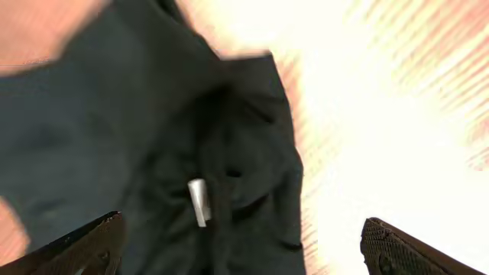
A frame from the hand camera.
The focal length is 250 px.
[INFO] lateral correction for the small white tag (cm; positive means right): -3.9
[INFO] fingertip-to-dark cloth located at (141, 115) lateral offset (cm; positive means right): -8.1
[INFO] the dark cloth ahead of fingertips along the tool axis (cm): 11.1
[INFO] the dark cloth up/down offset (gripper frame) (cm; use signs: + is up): +0.2
